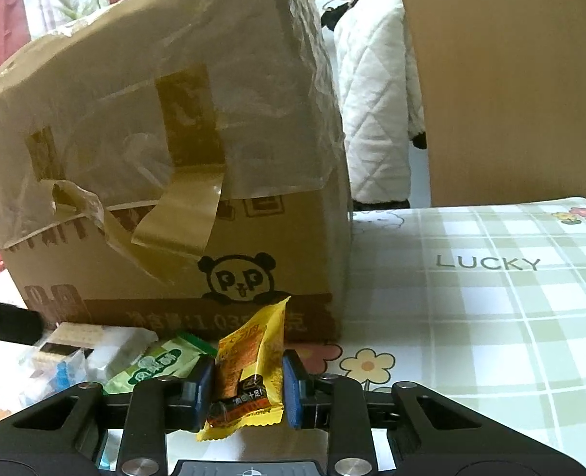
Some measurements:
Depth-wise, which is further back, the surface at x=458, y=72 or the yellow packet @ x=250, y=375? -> The surface at x=458, y=72.
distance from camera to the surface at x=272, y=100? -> About 16.4 centimeters.
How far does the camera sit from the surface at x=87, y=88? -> About 17.1 centimeters.
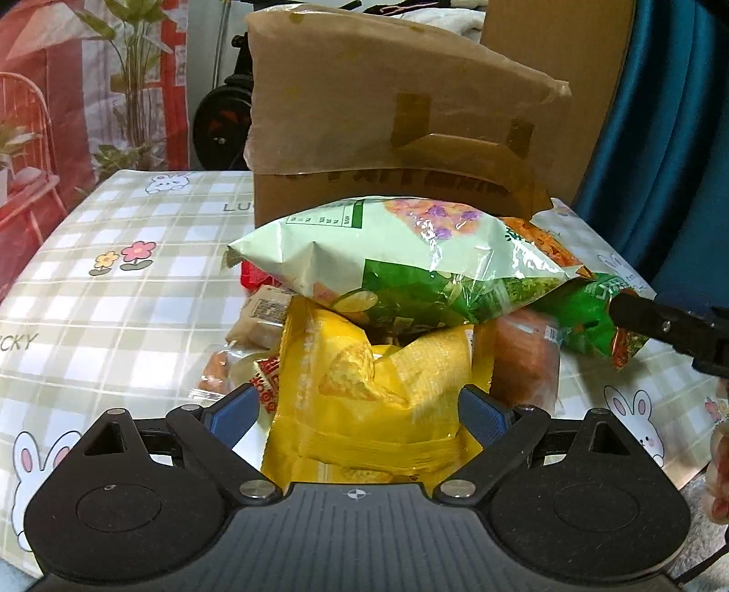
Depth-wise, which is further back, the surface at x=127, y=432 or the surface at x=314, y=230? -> The surface at x=314, y=230.
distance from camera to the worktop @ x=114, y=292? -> About 26.4 centimeters.
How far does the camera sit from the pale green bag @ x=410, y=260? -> About 14.5 centimeters.
